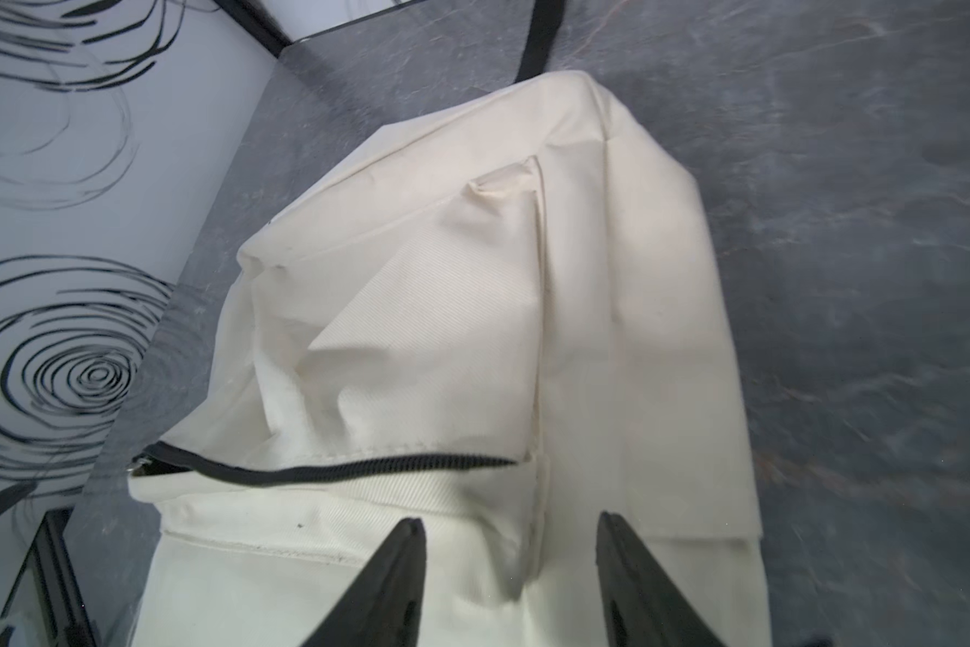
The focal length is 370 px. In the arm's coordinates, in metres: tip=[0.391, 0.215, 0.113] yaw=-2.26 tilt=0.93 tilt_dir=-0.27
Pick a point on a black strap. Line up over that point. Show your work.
Black strap: pixel (540, 25)
Where the gripper would land: (564, 520)
Offset right in the image ≈ -0.027 m
Offset up in the image ≈ 0.333 m
Image right, in the arm's axes = (cos(yaw), sin(yaw)) = (cos(-2.26), sin(-2.26)) = (-0.636, -0.772)
Image up, in the arm's axes = (-sin(yaw), cos(yaw)) = (0.772, -0.636)
Move = offset right × image right + offset up × image up = -0.027 × (-0.636, -0.772) + 0.333 × (0.772, -0.636) = (0.274, -0.191) m
Target = tip + move = (0.391, 0.215) + (0.274, -0.191) = (0.665, 0.024) m
Length of the move = √(0.274² + (-0.191)²) = 0.334 m
Lined up before the move (within 0.02 m)? 0.334 ≥ 0.02, so no
